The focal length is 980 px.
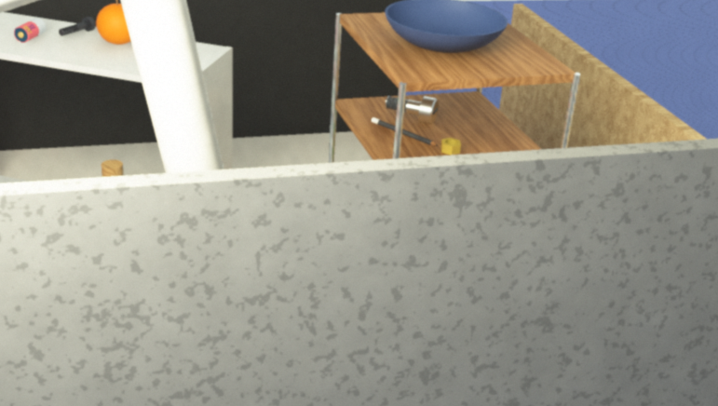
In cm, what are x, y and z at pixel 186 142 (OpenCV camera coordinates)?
(-17.3, -6.0, 99.0)

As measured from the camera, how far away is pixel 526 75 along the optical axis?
1275mm

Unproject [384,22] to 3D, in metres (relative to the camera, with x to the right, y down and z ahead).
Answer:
(0.037, -0.263, 1.436)

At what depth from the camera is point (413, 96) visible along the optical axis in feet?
5.103

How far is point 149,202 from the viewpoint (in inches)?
30.97

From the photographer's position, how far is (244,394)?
904 millimetres

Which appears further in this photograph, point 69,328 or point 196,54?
point 196,54

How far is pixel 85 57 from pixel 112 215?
0.783m

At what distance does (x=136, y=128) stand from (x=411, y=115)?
2.391 feet

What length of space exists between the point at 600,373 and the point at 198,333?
425 mm

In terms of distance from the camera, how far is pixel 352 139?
2.086m

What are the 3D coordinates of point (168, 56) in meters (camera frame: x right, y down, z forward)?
(-0.183, -0.141, 0.944)

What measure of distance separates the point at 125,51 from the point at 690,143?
0.927 m

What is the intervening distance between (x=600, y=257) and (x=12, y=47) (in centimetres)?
99.8

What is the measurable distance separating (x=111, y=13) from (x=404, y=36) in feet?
1.618

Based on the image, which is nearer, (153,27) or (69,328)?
(69,328)

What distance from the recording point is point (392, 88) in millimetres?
2098

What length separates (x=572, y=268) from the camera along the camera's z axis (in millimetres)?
938

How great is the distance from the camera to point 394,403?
37.74 inches

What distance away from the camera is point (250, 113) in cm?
203.7
